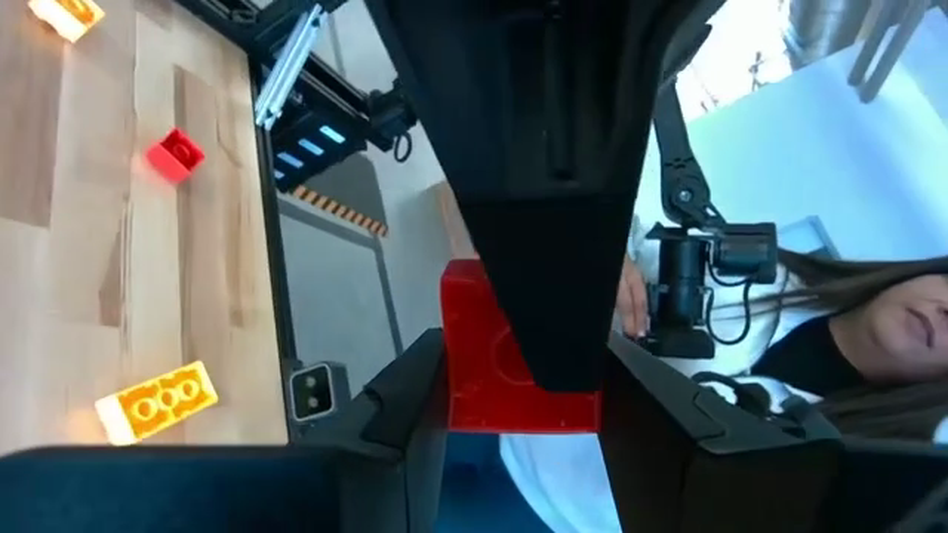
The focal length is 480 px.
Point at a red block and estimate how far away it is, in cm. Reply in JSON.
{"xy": [175, 156], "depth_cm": 40.4}
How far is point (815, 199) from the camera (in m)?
3.13
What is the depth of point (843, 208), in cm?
307.3
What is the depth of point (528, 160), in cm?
7.0
